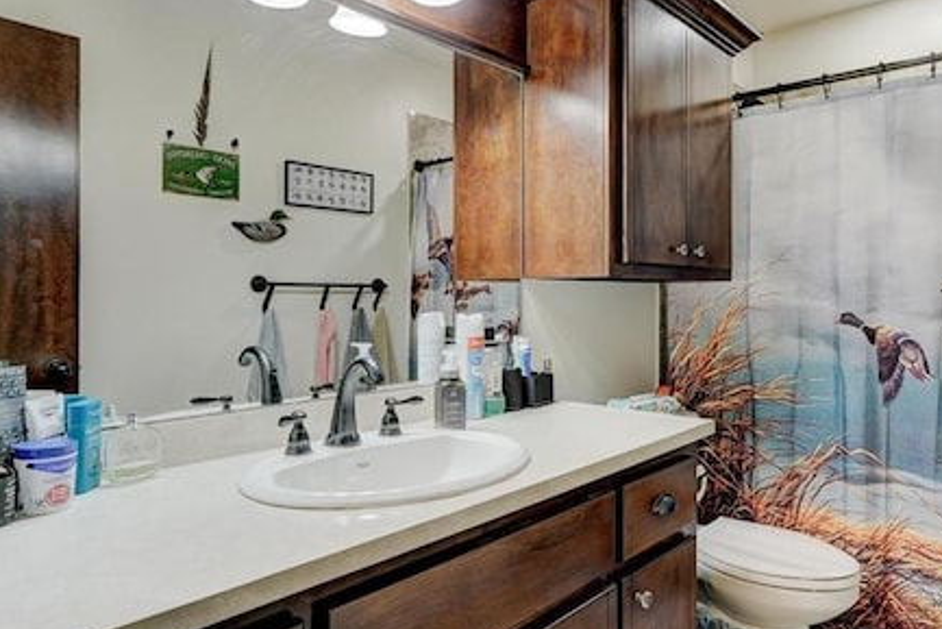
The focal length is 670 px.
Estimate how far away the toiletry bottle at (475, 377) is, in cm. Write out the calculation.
Edge pixels: (475, 337), (475, 420)
Real size ~ 20.7 cm
Size in pixels = 420 - 337 = 83 px
Depth = focal length * real size / size in pixels = 670 * 20.7 / 83 = 167.1 cm
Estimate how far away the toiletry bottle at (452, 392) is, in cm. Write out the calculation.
Edge pixels: (449, 344), (451, 429)
Real size ~ 19.6 cm
Size in pixels = sqrt((451 - 449)**2 + (429 - 344)**2) = 85 px
Depth = focal length * real size / size in pixels = 670 * 19.6 / 85 = 154.5 cm
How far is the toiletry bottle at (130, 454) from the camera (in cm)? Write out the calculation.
Edge pixels: (130, 414), (130, 483)
Real size ~ 11.3 cm
Size in pixels = 483 - 414 = 69 px
Depth = focal length * real size / size in pixels = 670 * 11.3 / 69 = 109.7 cm
